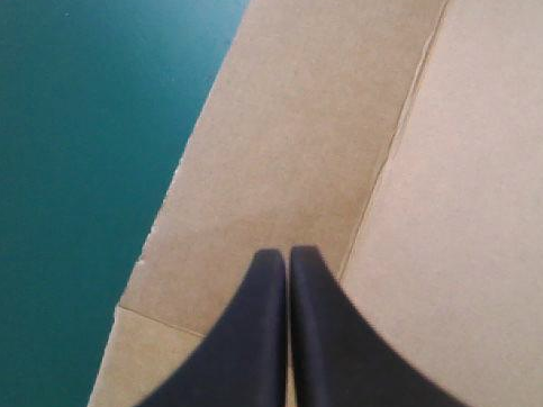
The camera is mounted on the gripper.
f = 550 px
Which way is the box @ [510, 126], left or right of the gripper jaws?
Right

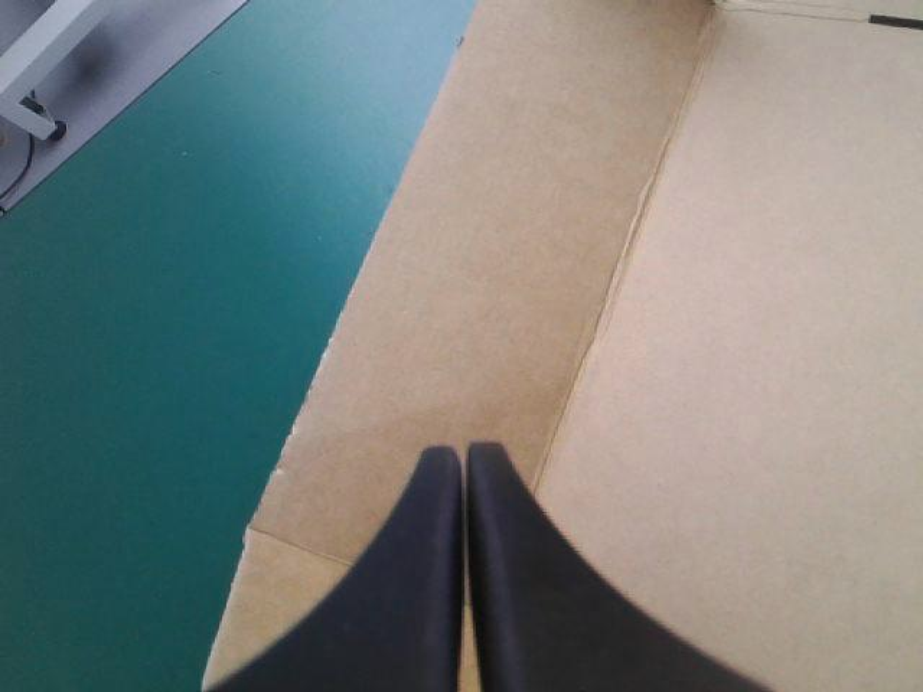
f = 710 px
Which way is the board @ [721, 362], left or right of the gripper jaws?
Right

